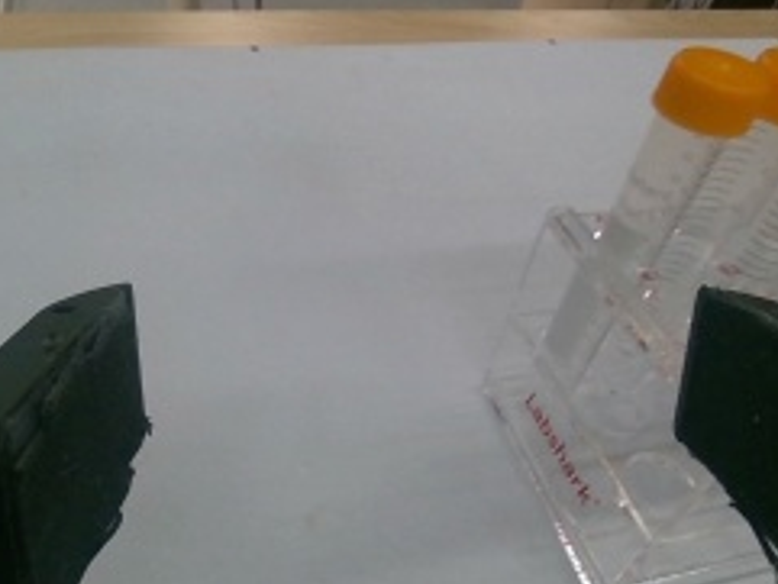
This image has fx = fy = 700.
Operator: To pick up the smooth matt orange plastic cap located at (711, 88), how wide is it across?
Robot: Width-wise, the smooth matt orange plastic cap located at (711, 88) comes in at 1.9 cm.
